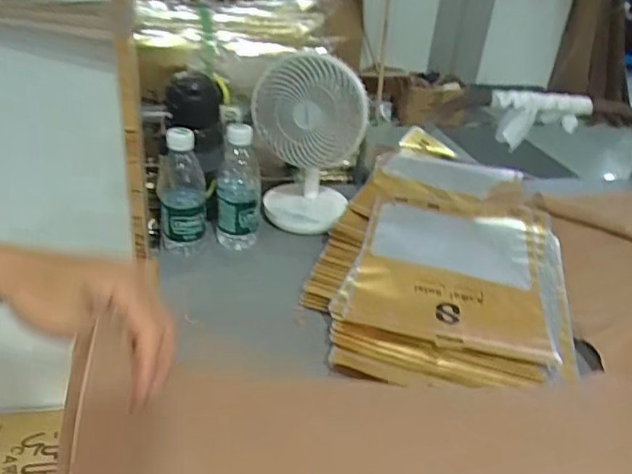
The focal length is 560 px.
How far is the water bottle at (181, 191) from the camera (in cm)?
75.5
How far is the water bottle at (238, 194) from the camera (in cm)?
78.3
